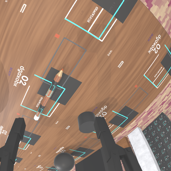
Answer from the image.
Measured from the camera, the ball at (64, 161) is 25.9 cm away.
Between the cylinder at (86, 122) and the spot at (149, 129), the one that comes first in depth is the cylinder at (86, 122).
The photo places the pencil at (49, 94) at a depth of 18.3 cm.
The distance of the pencil at (49, 94) from the cylinder at (86, 122) is about 8.1 cm.
